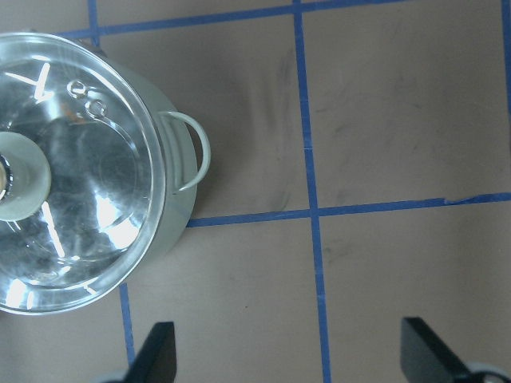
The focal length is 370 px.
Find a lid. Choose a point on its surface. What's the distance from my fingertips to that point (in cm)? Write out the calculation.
Where the fingertips would meet: pixel (285, 327), depth ~ 16.0 cm
Lid: pixel (81, 183), depth ~ 34.7 cm
Ahead = object depth - fingertip depth = 34.7 - 16.0 = 18.7 cm
Right of the fingertips ~ -18.0 cm
Down from the fingertips ~ -6.6 cm
Straight-line distance = sqrt(ahead**2 + right**2 + down**2) = sqrt(18.7**2 + (-18.0)**2 + (-6.6)**2) = 26.8 cm
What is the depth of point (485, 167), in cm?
42.4
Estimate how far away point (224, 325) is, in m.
0.456
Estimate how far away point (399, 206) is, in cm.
43.3
